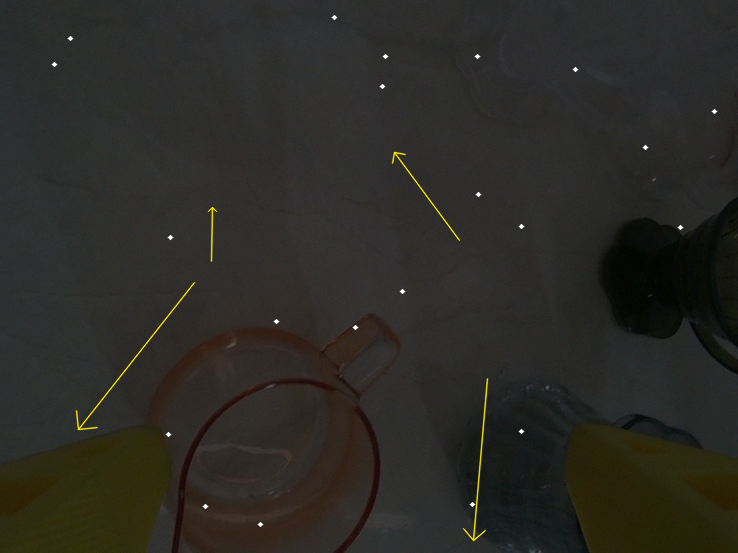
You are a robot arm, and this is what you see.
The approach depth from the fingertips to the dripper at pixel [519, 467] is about 10.6 cm.
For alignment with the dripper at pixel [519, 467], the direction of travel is right.
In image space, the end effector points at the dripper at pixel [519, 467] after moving down.
